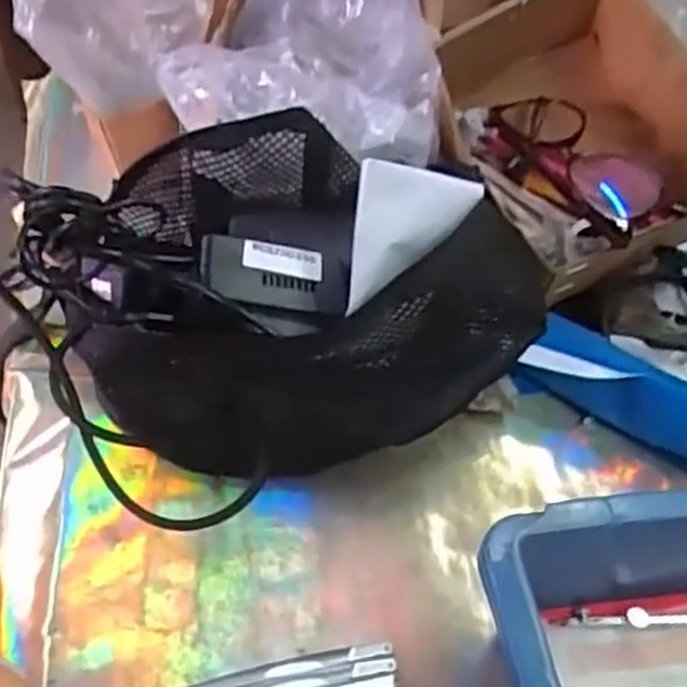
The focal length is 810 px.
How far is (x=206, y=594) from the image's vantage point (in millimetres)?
378

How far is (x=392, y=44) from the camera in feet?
1.508

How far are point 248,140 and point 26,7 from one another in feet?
0.671

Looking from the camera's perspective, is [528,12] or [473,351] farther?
[528,12]

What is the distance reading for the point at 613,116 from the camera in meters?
0.530

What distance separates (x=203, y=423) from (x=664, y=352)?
0.263 m

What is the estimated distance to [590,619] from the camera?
36.4cm

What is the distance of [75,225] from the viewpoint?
405 mm

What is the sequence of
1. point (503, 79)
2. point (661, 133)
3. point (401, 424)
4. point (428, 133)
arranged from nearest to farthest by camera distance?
point (401, 424) < point (428, 133) < point (661, 133) < point (503, 79)

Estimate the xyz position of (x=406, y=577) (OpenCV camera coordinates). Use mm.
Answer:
(30, 113, 384)

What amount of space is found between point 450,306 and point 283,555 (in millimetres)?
145

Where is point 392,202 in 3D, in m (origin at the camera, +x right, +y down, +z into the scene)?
(0.021, -0.061, 0.373)

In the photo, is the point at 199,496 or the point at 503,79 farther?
the point at 503,79

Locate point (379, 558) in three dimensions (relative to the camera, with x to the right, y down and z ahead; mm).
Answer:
(17, 106, 392)

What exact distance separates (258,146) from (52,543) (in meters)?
0.232

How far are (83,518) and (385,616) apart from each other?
164 millimetres

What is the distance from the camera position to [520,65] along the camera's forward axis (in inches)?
20.99

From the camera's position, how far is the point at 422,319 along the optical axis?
391 mm

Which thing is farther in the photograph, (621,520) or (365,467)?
(365,467)

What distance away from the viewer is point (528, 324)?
16.24 inches

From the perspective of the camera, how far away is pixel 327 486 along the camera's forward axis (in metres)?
0.424

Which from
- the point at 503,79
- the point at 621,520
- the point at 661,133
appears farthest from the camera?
the point at 503,79
